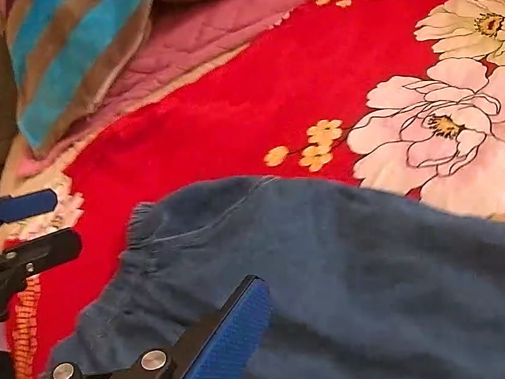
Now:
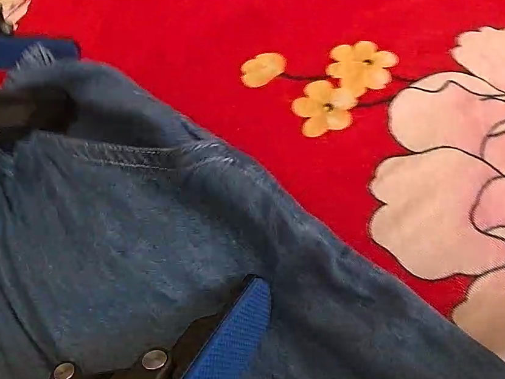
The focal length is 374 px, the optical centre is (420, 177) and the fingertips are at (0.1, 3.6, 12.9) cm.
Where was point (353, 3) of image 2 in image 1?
[307, 104]
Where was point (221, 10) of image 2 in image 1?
[236, 141]
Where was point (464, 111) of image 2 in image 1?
[384, 126]
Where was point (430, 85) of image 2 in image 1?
[362, 123]
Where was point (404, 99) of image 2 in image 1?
[353, 135]
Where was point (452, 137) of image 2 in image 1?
[383, 139]
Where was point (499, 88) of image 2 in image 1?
[398, 108]
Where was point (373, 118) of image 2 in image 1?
[342, 149]
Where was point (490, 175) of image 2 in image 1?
[409, 145]
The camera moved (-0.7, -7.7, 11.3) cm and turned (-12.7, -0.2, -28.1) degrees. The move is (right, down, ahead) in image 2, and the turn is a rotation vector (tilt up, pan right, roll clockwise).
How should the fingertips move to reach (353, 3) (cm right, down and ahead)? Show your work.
Match in image 1: (307, 104)
Lens distortion: too large to triangulate
Depth ≈ 16.3 cm
Right of the camera ≈ -3.2 cm
Down from the camera ≈ -8.3 cm
From the fingertips = (right, down, depth) - fingertips = (-3.2, -8.3, 16.3) - (0.1, 3.6, 12.9) = (-3.3, -11.9, 3.4) cm
Would the fingertips close on that exact spot? no
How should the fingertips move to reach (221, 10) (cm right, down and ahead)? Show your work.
Match in image 1: (236, 141)
Lens distortion: too large to triangulate
Depth ≈ 14.9 cm
Right of the camera ≈ -9.7 cm
Down from the camera ≈ -8.1 cm
From the fingertips = (right, down, depth) - fingertips = (-9.7, -8.1, 14.9) - (0.1, 3.6, 12.9) = (-9.8, -11.7, 2.0) cm
Would the fingertips close on that exact spot? no
